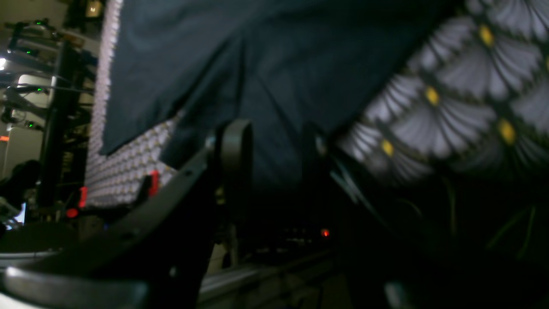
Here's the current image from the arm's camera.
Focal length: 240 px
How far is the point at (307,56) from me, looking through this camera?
6 inches.
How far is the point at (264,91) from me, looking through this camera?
7 inches.
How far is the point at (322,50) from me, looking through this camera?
6 inches.
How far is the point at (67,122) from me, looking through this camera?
30 inches.
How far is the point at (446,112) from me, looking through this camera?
4 inches.
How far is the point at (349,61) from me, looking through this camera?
5 inches.
